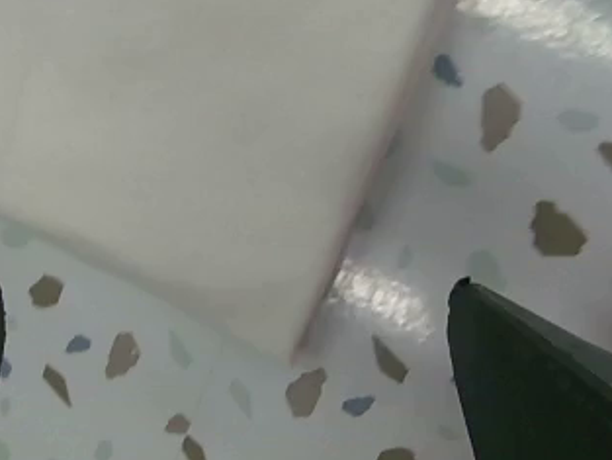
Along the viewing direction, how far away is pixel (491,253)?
Roughly 10.1 inches.
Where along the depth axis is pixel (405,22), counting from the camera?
Roughly 9.2 inches.
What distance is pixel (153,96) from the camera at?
Roughly 9.8 inches.
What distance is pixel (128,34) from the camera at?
Roughly 9.8 inches.
